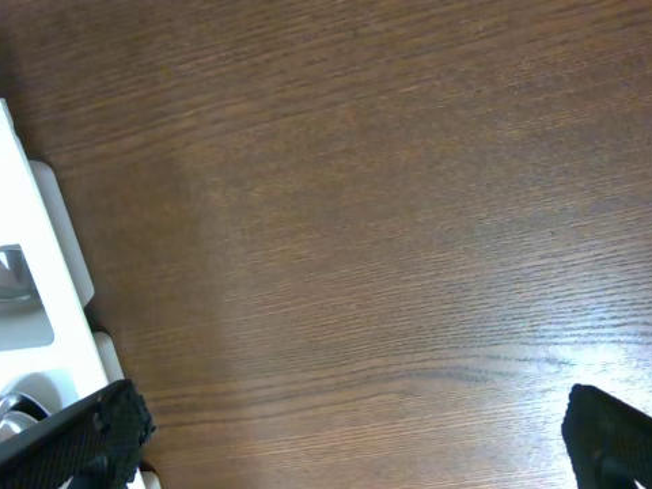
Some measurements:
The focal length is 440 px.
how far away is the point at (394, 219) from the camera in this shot The depth is 0.236 m.
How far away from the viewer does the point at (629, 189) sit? Around 0.215 m.
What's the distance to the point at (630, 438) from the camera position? The point at (630, 438) sits about 0.070 m away.
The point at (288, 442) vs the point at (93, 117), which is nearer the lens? Pretty sure it's the point at (93, 117).
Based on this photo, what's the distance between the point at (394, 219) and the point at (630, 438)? They're about 0.172 m apart.
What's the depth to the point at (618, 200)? Estimated at 0.217 m.
